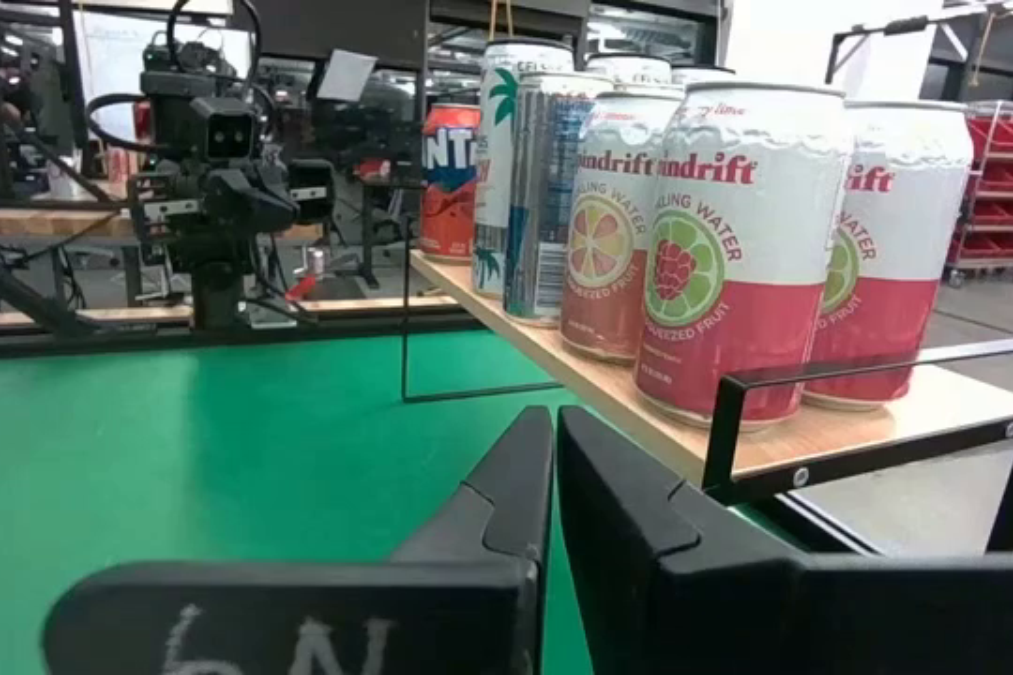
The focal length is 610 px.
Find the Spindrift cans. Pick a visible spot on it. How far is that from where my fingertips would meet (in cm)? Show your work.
Where the fingertips would meet: at (566, 437), depth ~ 10.9 cm
Spindrift cans: at (736, 246), depth ~ 24.3 cm
Forward = object depth - fingertip depth = 24.3 - 10.9 = 13.4 cm
Right of the fingertips ~ 8.1 cm
Down from the fingertips ~ -5.3 cm
Total distance = sqrt(forward**2 + right**2 + down**2) = sqrt(13.4**2 + 8.1**2 + (-5.3)**2) = 16.5 cm
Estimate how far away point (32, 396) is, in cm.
52.7
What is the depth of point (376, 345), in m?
0.692
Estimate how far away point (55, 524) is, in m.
0.370
